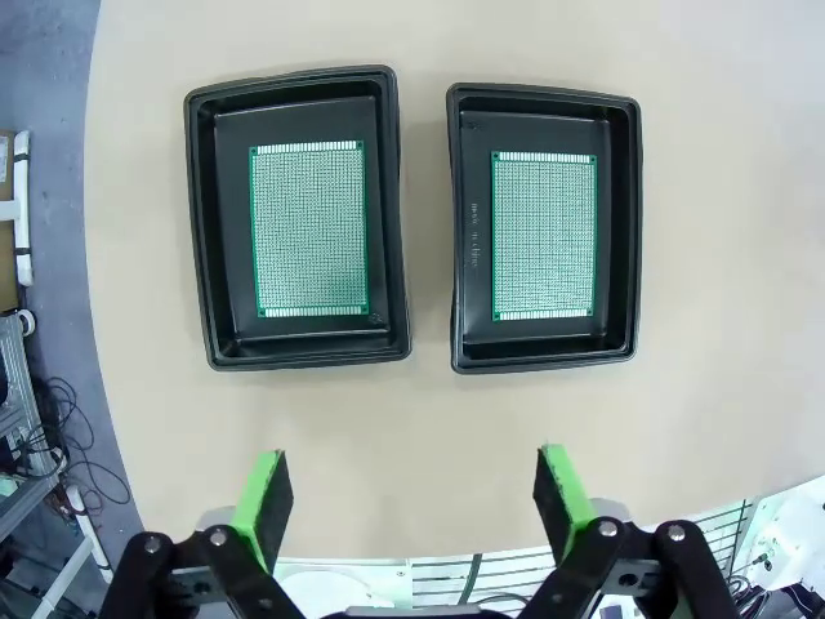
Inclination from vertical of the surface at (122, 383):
90°
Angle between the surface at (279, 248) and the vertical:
90°
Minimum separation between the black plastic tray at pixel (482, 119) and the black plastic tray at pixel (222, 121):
0.029 meters
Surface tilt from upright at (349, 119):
89°
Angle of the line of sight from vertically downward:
13°
